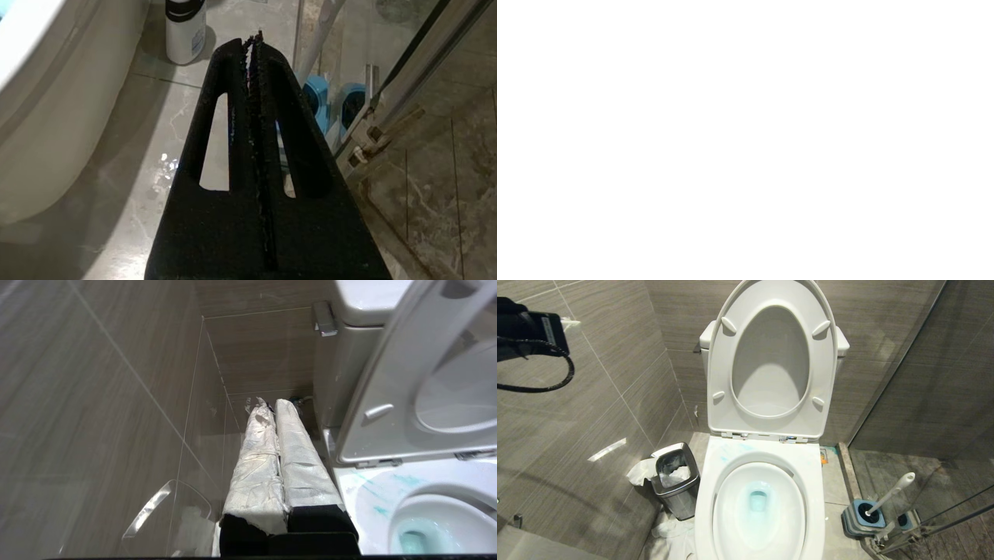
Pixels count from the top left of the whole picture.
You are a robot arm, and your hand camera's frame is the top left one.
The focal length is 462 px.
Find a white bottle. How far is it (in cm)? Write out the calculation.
Pixel: (184, 2)
Endpoints: (165, 0), (206, 0)
Apparent span = 206 - 165 = 41 px
Actual span ≈ 7.0 cm
Depth = focal length * actual span / apparent span = 462 * 7.0 / 41 = 78.9 cm
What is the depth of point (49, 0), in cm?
42.7
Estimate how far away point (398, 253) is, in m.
0.69
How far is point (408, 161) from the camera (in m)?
0.77
